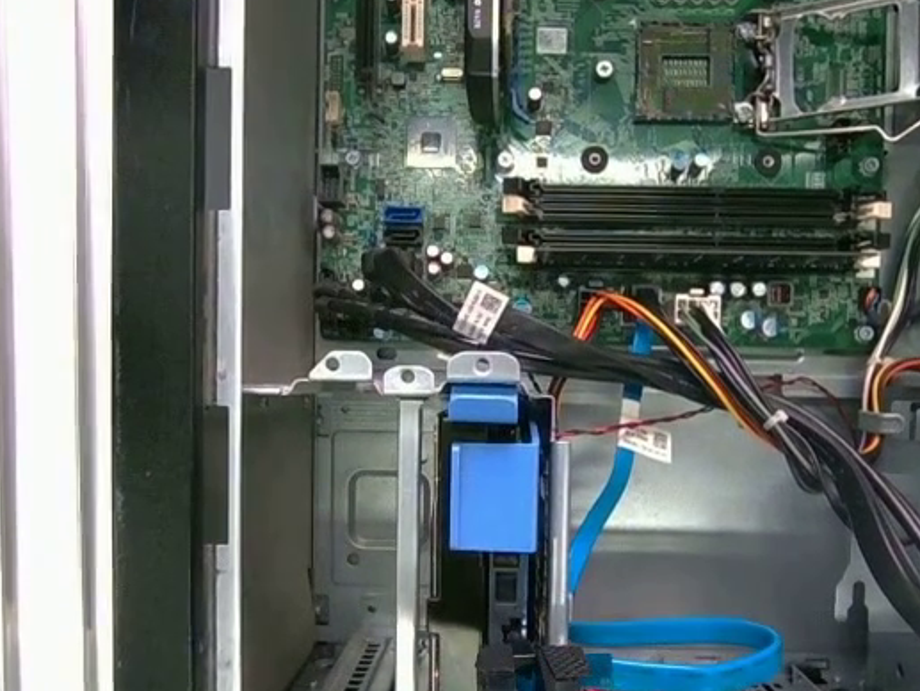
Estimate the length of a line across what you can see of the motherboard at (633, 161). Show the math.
Real span: about 24.5 cm
Endpoints: (321, 161), (883, 161)
Span in the image = 883 - 321 = 562 px
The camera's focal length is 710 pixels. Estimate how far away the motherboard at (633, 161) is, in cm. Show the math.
Depth = focal length * real span / span in the image = 710 * 24.5 / 562 = 31.0 cm
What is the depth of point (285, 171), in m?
0.260
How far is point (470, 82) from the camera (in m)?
0.251
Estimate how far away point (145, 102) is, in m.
0.154
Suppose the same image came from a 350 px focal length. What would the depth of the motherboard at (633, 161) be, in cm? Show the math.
Depth = focal length * real span / span in the image = 350 * 24.5 / 562 = 15.3 cm
